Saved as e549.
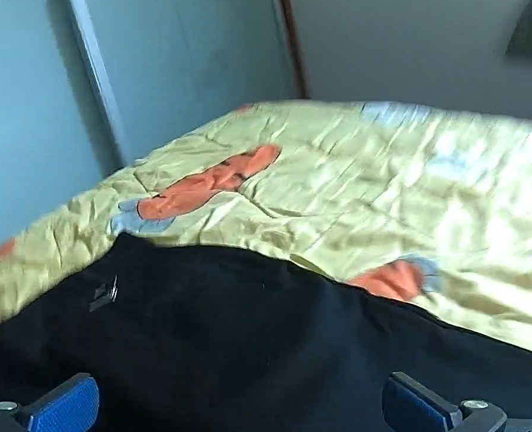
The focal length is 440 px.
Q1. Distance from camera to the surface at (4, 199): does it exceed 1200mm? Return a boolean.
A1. False

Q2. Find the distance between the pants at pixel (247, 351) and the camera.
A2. 267mm

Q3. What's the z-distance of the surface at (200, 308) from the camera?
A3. 316mm

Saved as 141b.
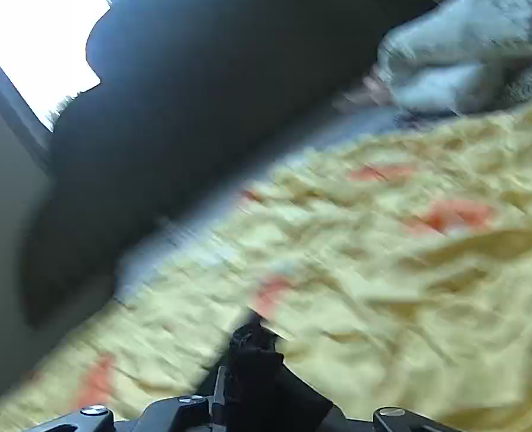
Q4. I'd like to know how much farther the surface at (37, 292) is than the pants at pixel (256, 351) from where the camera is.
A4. 1258mm

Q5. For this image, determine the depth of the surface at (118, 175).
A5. 1387mm

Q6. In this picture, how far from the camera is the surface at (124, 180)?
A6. 1392mm

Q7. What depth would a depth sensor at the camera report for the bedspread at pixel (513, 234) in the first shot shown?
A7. 342mm

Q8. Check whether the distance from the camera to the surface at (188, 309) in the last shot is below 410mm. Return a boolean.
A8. False

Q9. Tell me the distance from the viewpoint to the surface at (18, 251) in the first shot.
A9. 511mm

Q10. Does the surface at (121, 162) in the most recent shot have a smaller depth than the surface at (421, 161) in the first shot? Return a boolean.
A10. False

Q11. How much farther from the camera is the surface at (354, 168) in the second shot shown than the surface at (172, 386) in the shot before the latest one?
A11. 341mm

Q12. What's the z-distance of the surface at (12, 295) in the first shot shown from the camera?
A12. 423mm

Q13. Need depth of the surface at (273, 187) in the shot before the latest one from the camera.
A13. 506mm

